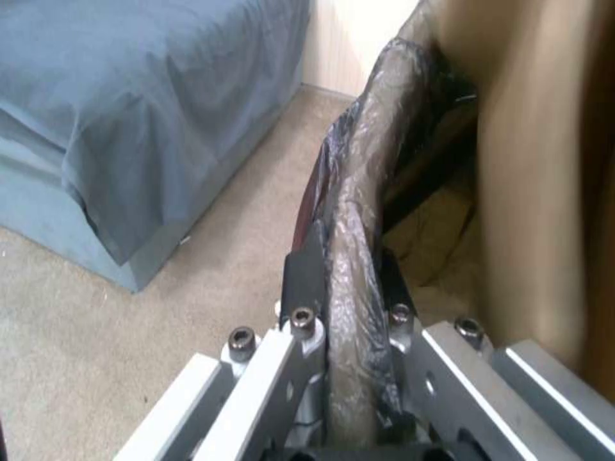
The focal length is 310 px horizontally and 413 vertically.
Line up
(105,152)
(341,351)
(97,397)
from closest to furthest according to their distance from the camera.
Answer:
(341,351) → (105,152) → (97,397)

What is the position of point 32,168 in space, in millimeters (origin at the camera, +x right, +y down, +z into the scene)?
(-381, -69, 436)

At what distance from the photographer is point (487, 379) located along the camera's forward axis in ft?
0.243

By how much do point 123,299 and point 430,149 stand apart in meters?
0.528

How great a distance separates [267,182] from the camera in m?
0.736

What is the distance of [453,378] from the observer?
0.077 m

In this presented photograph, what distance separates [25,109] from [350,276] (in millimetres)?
421

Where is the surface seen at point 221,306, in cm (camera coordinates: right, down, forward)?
(-14.4, 9.1, 53.4)

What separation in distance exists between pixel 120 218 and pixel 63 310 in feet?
0.732

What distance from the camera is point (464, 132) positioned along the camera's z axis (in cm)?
16.7

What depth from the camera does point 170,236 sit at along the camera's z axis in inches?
22.23

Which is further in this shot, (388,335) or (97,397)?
(97,397)

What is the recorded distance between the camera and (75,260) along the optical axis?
55.4cm

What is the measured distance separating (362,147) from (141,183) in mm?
368

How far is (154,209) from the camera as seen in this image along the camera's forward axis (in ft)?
1.421

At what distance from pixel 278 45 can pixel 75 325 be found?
1.855 ft

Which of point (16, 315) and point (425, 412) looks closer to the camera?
point (425, 412)

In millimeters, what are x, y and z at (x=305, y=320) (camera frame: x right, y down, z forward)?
(0, 20, 100)

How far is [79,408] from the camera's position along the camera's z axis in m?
0.418

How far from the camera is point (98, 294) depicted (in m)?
0.530

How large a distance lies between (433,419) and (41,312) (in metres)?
0.621

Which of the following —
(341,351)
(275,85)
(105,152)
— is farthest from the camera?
(275,85)
